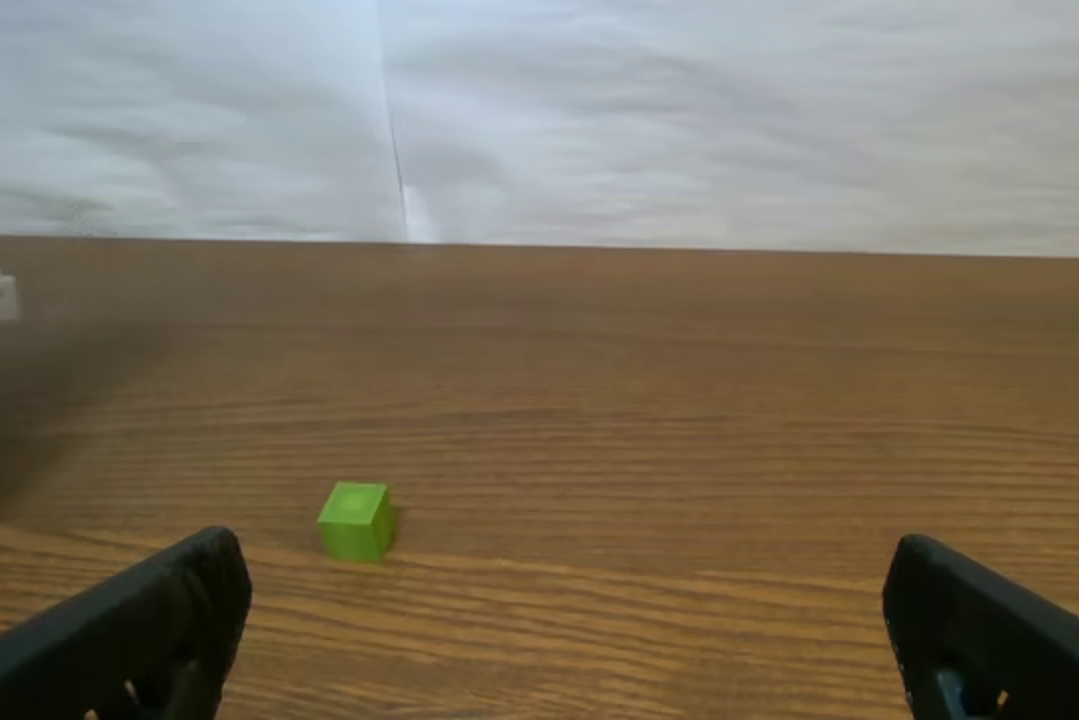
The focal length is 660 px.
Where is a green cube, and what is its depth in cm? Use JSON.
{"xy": [358, 519], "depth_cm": 30.6}
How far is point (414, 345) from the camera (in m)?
0.487
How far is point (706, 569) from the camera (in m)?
0.309
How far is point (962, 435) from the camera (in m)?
0.386
